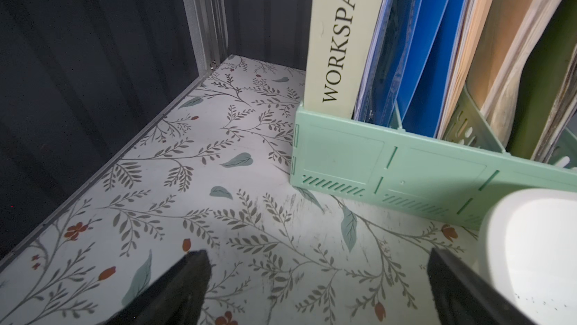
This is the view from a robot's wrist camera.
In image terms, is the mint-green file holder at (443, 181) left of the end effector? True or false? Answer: False.
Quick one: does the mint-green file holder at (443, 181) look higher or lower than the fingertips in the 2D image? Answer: In the 2D image, the mint-green file holder at (443, 181) appears higher than the fingertips.
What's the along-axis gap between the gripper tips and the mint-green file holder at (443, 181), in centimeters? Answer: 9.5 cm or so.
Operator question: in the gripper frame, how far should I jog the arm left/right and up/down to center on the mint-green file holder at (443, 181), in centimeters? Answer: It's 10.9 cm to the right and 3.7 cm down in the gripper's frame.
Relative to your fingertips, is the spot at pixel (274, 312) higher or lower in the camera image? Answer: In the camera image, the spot at pixel (274, 312) appears lower than the fingertips.
